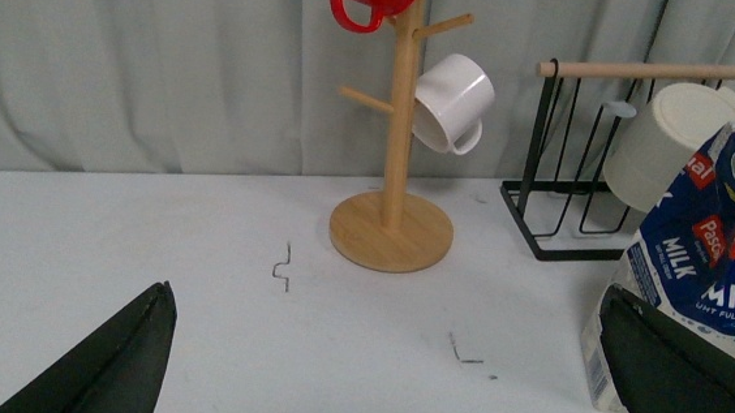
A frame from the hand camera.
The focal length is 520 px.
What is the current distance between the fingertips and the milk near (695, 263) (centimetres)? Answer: 28.2 centimeters
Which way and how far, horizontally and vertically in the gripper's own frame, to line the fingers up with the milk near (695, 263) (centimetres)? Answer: 20.1 centimeters to the right, 12.2 centimeters down
